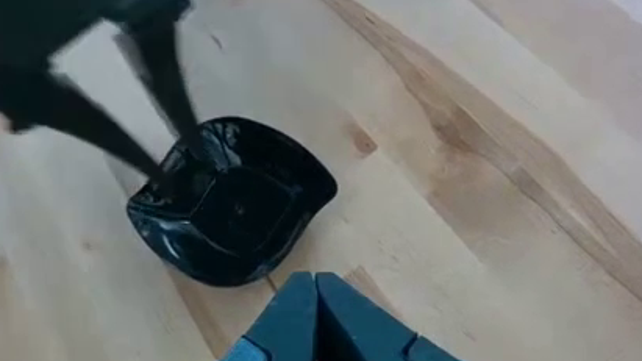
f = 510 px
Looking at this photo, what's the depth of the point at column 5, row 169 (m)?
approximately 0.326 m
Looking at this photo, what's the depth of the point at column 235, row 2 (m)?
approximately 0.327 m
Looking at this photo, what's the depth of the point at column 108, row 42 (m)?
approximately 0.343 m
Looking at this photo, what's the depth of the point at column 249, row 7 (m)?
approximately 0.323 m
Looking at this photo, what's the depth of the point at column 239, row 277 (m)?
approximately 0.239 m
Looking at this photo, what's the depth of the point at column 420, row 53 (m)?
approximately 0.283 m
